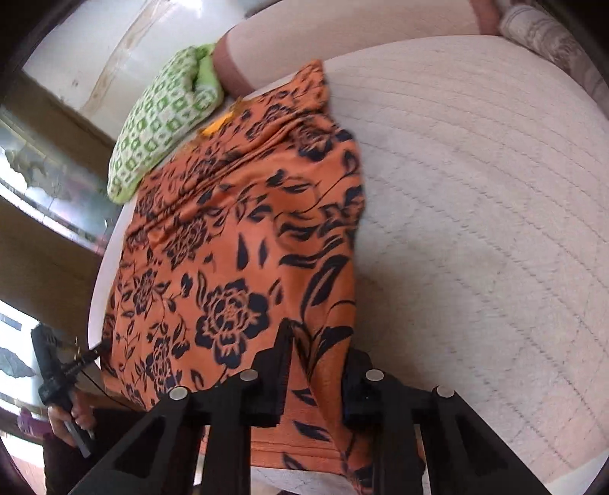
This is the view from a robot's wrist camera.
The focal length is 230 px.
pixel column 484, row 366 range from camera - 9.7 centimetres
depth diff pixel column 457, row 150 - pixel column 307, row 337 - 4.4 centimetres
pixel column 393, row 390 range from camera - 6.7 centimetres
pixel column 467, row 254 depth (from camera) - 12.6 centimetres
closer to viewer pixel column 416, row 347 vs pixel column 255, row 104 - pixel column 416, row 347
